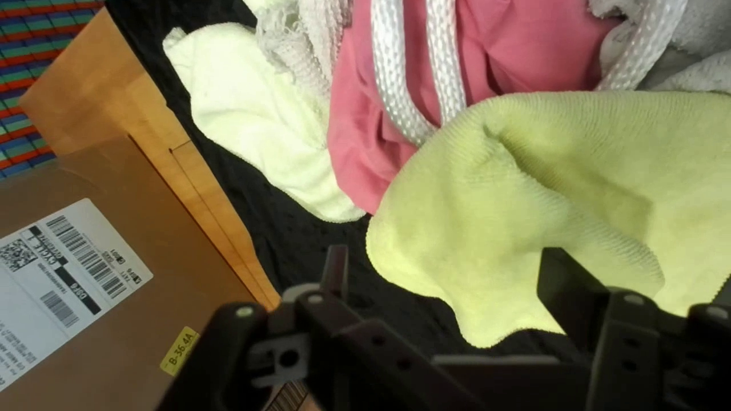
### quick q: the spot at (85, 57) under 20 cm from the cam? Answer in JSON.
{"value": false}

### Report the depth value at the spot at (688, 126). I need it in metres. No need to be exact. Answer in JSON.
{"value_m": 0.18}

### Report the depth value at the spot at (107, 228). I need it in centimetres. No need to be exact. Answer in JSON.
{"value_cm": 42}

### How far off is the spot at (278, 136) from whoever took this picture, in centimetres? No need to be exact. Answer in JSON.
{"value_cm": 34}

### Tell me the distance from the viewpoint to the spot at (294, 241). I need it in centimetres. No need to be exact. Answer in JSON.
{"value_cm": 43}

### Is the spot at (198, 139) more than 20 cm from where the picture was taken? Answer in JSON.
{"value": true}

